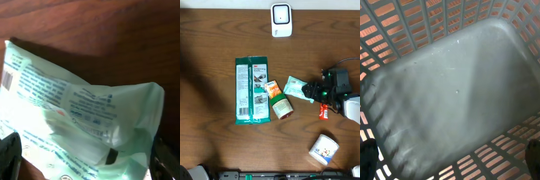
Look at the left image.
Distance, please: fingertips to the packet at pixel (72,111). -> The separation between the fingertips and the packet at pixel (72,111) measures 21mm.
